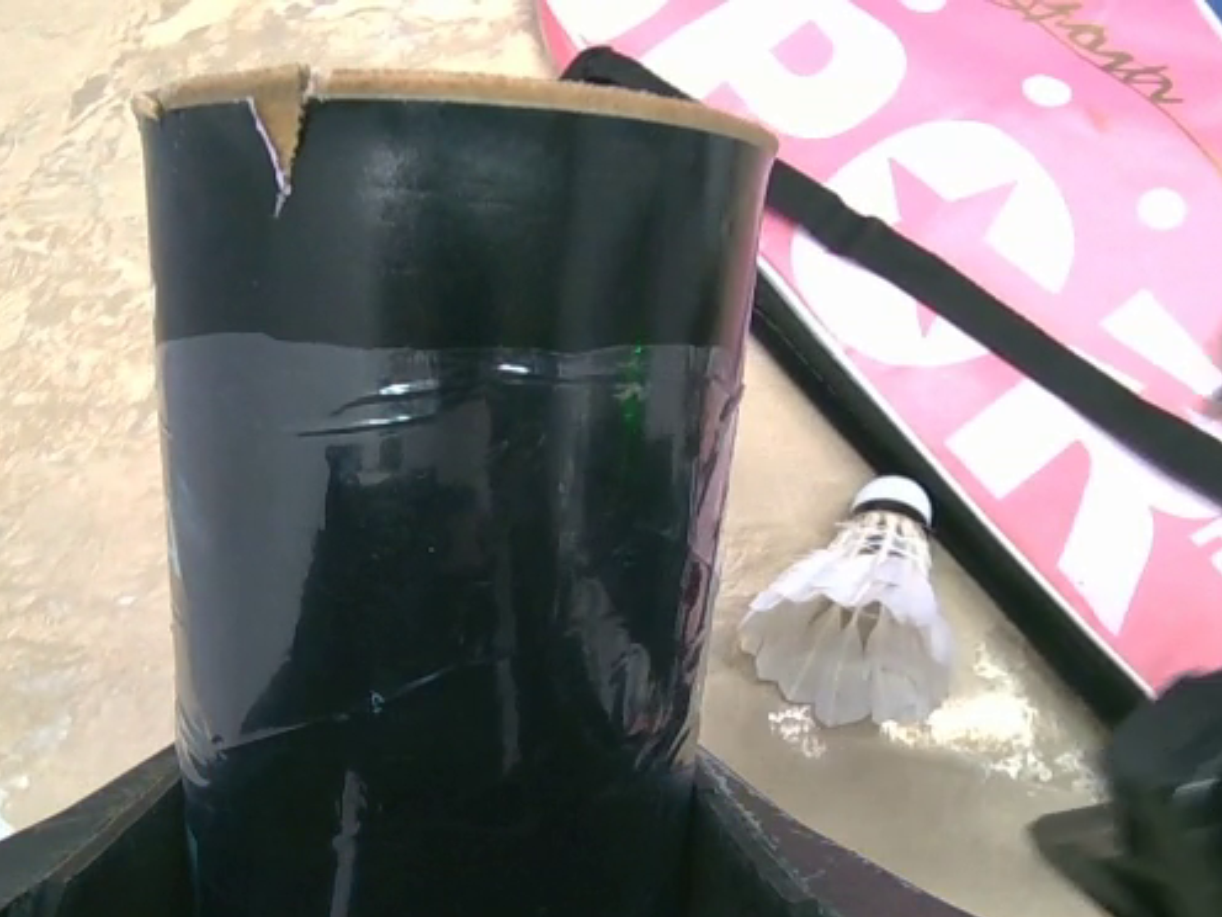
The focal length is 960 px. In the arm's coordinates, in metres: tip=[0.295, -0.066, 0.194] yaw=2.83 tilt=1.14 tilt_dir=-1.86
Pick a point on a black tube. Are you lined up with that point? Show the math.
Black tube: at (452, 301)
Spot straight below the gripper: (445, 758)
Gap right in the picture ≈ 0.006 m
Gap up in the picture ≈ 0.026 m
Picture right, in the arm's axes = (cos(yaw), sin(yaw)) = (cos(2.83), sin(2.83)) = (-0.952, 0.307)
Picture up, in the arm's axes = (-sin(yaw), cos(yaw)) = (-0.307, -0.952)
Move = gap right * picture right + gap up * picture up = 0.006 * (-0.952, 0.307) + 0.026 * (-0.307, -0.952) = (-0.014, -0.023) m
New position = tip + move = (0.295, -0.066) + (-0.014, -0.023) = (0.281, -0.089) m
Distance to move = sqrt((-0.014)^2 + (-0.023)^2) = 0.027 m
Lined up (within 0.02 m)? 0.027 >= 0.02, so no
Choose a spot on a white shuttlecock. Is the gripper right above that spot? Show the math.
White shuttlecock: at (846, 629)
Spot straight below the gripper: (445, 758)
Gap right in the picture ≈ 0.109 m
Gap up in the picture ≈ 0.056 m
Picture right, in the arm's axes = (cos(yaw), sin(yaw)) = (cos(2.83), sin(2.83)) = (-0.952, 0.307)
Picture up, in the arm's axes = (-sin(yaw), cos(yaw)) = (-0.307, -0.952)
Move = gap right * picture right + gap up * picture up = 0.109 * (-0.952, 0.307) + 0.056 * (-0.307, -0.952) = (-0.121, -0.020) m
New position = tip + move = (0.295, -0.066) + (-0.121, -0.020) = (0.174, -0.086) m
Distance to move = sqrt((-0.121)^2 + (-0.020)^2) = 0.123 m
Lined up (within 0.02 m)? 0.123 >= 0.02, so no
